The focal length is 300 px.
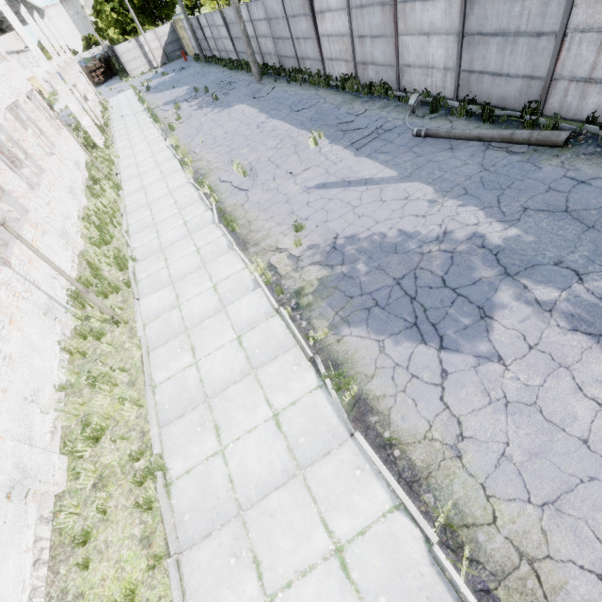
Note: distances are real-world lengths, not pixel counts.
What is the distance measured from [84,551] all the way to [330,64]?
2040 centimetres

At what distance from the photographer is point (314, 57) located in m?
16.7

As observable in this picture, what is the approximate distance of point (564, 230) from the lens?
19.3 feet

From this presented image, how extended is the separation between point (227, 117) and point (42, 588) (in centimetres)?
1980

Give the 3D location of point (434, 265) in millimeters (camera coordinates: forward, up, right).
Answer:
(6230, 730, 2755)

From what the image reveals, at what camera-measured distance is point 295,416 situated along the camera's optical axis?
499 centimetres

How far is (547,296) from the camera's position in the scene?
512cm

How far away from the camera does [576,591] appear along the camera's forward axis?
3.04 meters

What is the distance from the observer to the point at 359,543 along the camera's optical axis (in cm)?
374

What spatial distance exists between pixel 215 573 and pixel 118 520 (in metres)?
1.91

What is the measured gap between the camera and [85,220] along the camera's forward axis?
12164 millimetres

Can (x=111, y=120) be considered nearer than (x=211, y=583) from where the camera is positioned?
No

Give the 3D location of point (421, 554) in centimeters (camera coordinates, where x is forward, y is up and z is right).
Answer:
(352, -297, 141)

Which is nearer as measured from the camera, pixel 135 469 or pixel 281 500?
pixel 281 500

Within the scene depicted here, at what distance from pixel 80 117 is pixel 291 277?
22.1m

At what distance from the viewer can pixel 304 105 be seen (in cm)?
1495

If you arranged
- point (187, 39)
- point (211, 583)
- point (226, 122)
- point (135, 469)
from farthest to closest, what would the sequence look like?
point (187, 39) > point (226, 122) > point (135, 469) > point (211, 583)

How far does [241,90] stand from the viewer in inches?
813

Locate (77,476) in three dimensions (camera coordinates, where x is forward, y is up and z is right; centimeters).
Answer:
(523, -305, -388)

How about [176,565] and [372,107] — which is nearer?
[176,565]

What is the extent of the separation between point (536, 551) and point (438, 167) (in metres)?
8.34

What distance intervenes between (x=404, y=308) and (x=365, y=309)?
0.74 metres

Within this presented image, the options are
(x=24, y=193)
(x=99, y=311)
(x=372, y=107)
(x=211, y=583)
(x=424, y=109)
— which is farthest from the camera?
(x=372, y=107)
